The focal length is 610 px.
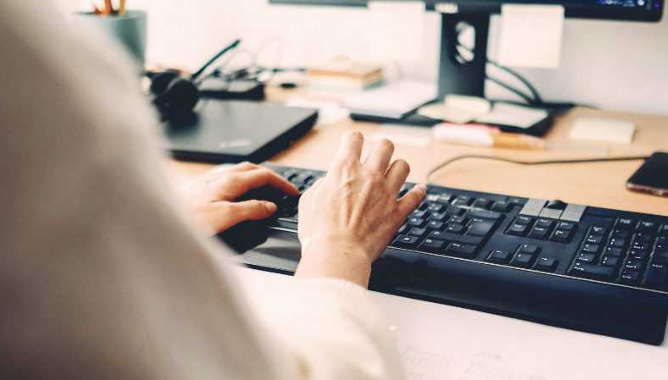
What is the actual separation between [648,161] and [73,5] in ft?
4.58

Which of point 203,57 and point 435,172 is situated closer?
point 435,172

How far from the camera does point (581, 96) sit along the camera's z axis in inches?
43.1

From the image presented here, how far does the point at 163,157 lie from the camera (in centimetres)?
24

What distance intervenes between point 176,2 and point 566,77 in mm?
880

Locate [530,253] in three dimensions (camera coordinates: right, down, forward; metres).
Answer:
(0.17, 0.05, 0.52)

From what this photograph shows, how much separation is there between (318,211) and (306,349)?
0.76 ft

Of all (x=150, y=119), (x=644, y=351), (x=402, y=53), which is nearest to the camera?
(x=150, y=119)

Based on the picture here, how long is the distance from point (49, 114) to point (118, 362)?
0.30ft

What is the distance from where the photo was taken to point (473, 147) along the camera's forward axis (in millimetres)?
889

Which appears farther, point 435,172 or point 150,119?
point 435,172

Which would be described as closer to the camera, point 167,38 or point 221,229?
point 221,229

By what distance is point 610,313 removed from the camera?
1.50 ft

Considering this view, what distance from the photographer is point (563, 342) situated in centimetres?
45

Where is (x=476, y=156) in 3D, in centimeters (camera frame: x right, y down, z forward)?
(19, -5, 83)

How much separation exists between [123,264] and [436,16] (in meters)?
1.06

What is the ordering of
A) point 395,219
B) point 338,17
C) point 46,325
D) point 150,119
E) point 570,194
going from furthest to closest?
1. point 338,17
2. point 570,194
3. point 395,219
4. point 150,119
5. point 46,325

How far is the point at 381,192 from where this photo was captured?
574mm

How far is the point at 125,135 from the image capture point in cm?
22

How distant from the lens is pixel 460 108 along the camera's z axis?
1.03 metres

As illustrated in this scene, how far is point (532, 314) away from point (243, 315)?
286mm

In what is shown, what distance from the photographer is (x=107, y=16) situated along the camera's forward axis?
1147mm

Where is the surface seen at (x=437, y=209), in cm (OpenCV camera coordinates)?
(10, 2, 62)
